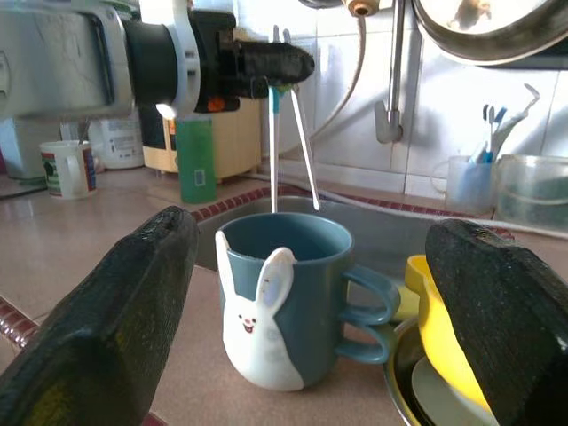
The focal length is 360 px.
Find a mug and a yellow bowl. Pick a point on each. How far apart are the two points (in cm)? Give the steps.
Mug: at (287, 268), depth: about 17.7 cm
Yellow bowl: at (430, 326), depth: about 18.8 cm
Difference across the image: about 8.3 cm
Depth difference = 18.8 - 17.7 = 1.1 cm
Distance = sqrt(difference across the image^2 + depth difference^2) = sqrt(8.3^2 + 1.1^2) = 8.4 cm
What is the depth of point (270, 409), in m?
0.208
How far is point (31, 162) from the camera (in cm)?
73.6
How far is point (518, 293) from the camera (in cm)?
6.4
